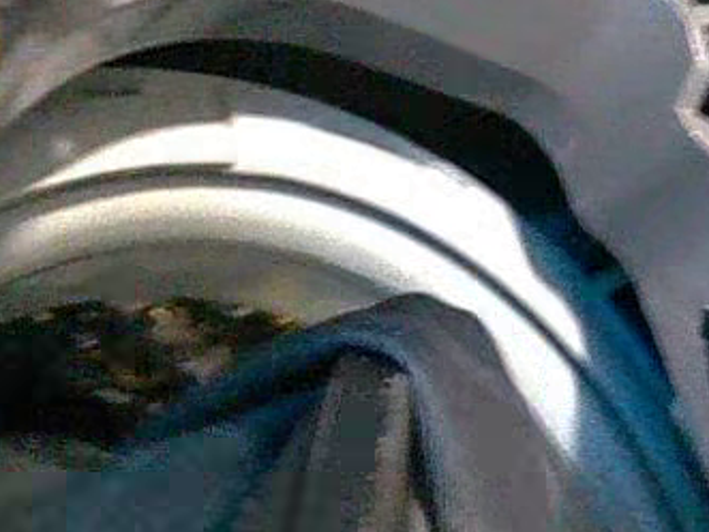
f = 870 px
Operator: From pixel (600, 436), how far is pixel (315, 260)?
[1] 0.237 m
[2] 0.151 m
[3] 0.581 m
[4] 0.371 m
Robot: 2
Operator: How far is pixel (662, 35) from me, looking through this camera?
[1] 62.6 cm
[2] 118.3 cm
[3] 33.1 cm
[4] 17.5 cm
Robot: 3
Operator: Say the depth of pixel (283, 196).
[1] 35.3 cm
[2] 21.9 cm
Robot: 1
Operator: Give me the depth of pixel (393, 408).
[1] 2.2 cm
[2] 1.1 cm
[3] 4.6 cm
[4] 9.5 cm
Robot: 4
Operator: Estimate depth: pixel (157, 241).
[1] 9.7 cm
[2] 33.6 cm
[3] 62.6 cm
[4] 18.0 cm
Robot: 2
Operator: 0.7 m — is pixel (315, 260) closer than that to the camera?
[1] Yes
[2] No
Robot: 1
